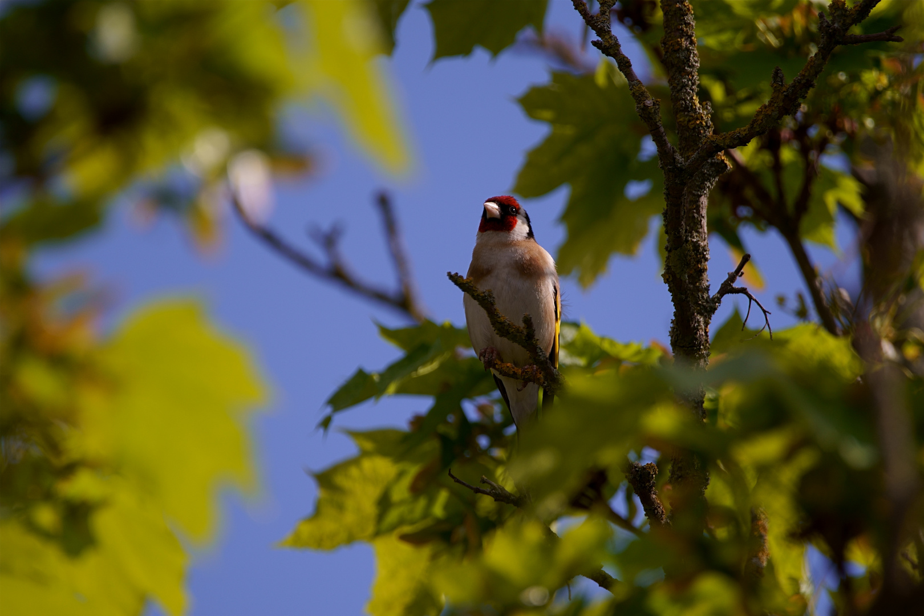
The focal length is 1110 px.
the thick lichen-covered branch at (515, 336) z distance from camera (cm) ... 52.7
